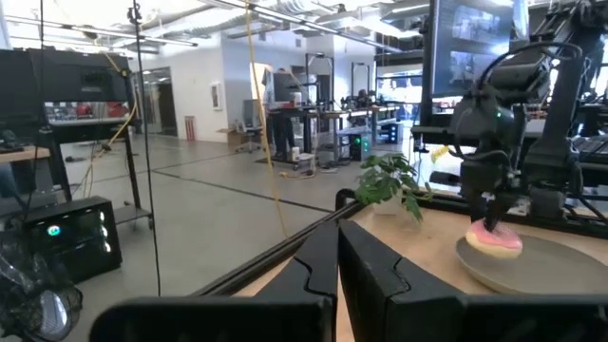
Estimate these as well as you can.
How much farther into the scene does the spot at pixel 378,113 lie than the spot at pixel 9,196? In this image, the spot at pixel 378,113 is behind the spot at pixel 9,196 by roughly 301 cm.
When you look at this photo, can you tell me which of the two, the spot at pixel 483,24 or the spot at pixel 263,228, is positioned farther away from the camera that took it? Of the spot at pixel 483,24 and the spot at pixel 263,228, the more remote from the camera is the spot at pixel 263,228.
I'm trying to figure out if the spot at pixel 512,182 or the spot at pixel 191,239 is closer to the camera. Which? For the spot at pixel 512,182 versus the spot at pixel 191,239, closer to the camera is the spot at pixel 512,182.
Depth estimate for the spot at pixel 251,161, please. In this image, the depth of the spot at pixel 251,161 is roughly 502 cm.
